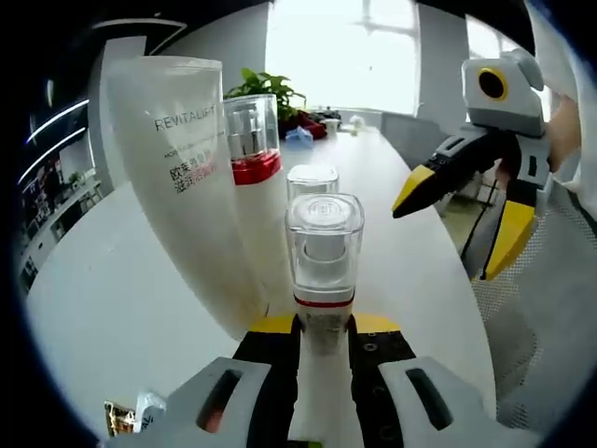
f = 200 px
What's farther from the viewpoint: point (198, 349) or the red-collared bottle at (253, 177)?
point (198, 349)

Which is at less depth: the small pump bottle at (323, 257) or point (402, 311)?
small pump bottle at (323, 257)

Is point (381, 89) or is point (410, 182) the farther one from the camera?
point (381, 89)

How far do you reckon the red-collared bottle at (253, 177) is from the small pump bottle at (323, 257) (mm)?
60

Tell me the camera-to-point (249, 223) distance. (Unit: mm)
104

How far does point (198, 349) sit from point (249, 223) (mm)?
128

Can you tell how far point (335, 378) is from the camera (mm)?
117

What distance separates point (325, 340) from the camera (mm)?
105

